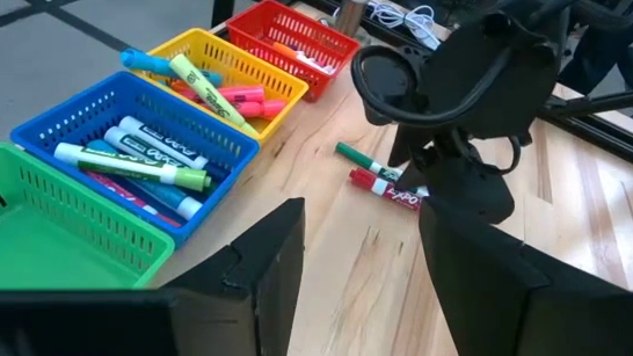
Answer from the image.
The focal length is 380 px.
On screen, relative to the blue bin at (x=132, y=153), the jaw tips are lower.
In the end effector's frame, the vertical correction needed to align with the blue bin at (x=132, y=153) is 6.3 centimetres down.
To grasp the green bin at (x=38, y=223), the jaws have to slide left.
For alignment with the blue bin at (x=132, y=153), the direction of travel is left.
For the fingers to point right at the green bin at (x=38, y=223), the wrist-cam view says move down.
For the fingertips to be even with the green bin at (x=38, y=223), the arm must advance 15.4 centimetres.
